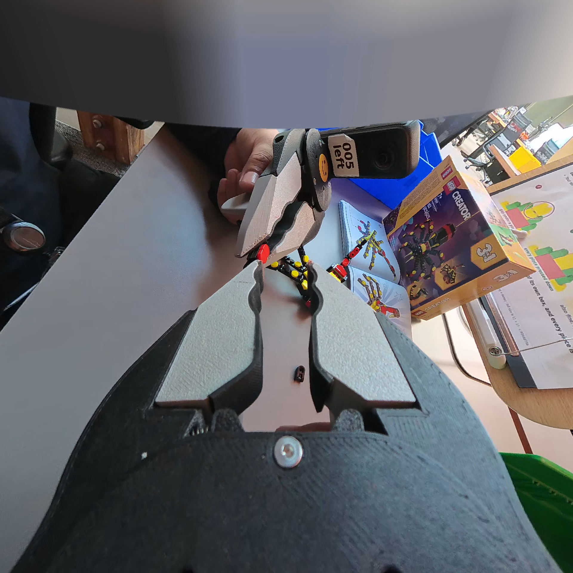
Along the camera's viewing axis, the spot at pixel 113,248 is 0.206 m out.
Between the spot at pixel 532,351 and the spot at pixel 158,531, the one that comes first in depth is the spot at pixel 158,531.
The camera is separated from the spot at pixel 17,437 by 0.135 m.
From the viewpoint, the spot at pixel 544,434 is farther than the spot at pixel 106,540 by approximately 0.337 m.
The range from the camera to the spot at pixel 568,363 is 0.256 m.
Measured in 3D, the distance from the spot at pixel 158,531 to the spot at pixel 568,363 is 0.390 m.
